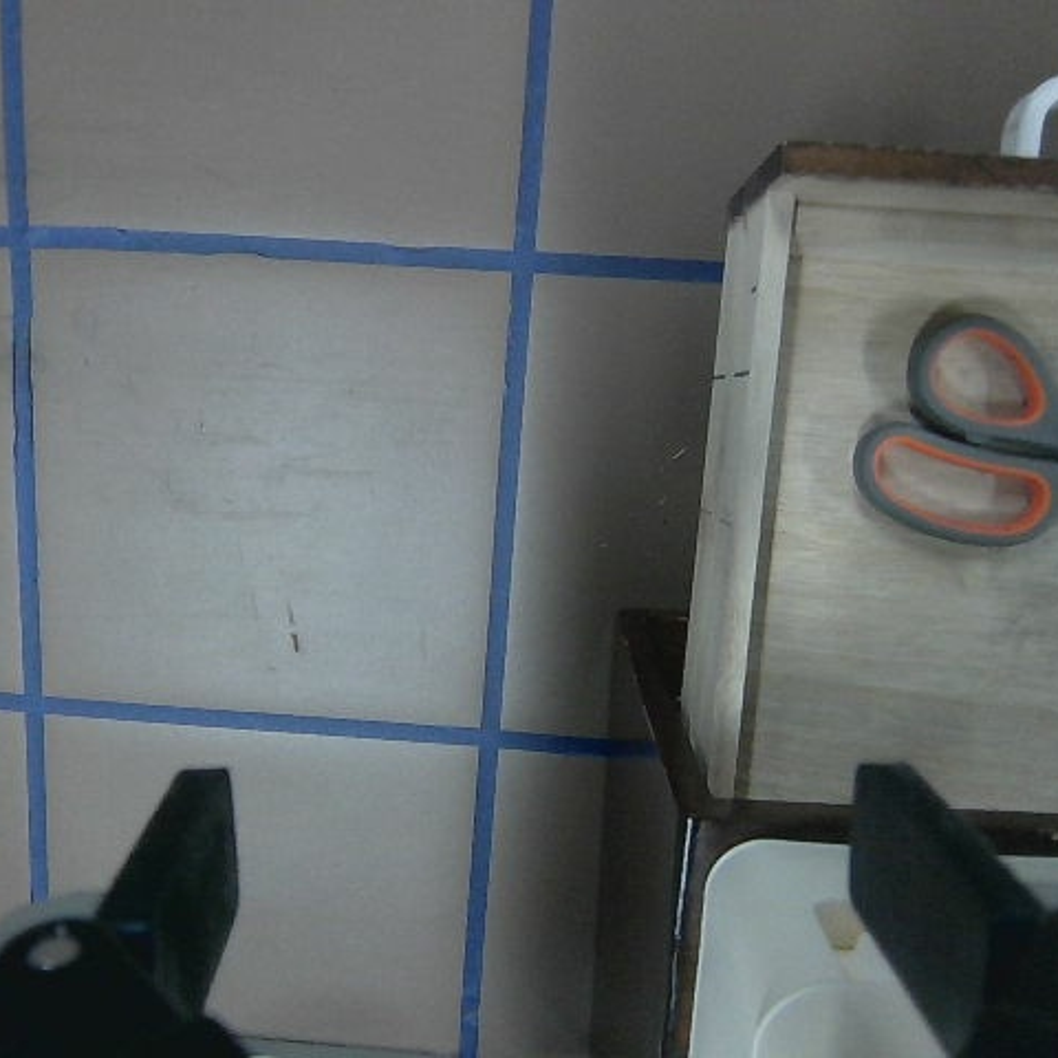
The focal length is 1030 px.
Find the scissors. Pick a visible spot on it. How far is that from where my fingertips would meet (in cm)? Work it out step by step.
Where the fingertips would meet: at (544, 775), depth ~ 15.9 cm
Scissors: at (1012, 457), depth ~ 36.0 cm
Ahead = object depth - fingertip depth = 36.0 - 15.9 = 20.1 cm
Right of the fingertips ~ 17.8 cm
Down from the fingertips ~ -6.2 cm
Straight-line distance = sqrt(ahead**2 + right**2 + down**2) = sqrt(20.1**2 + 17.8**2 + (-6.2)**2) = 27.6 cm
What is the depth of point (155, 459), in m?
0.509
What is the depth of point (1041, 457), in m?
0.364
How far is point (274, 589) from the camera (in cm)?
51.9
